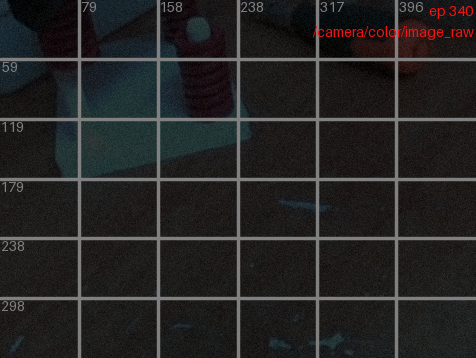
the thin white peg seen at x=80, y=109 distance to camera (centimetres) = 37.7
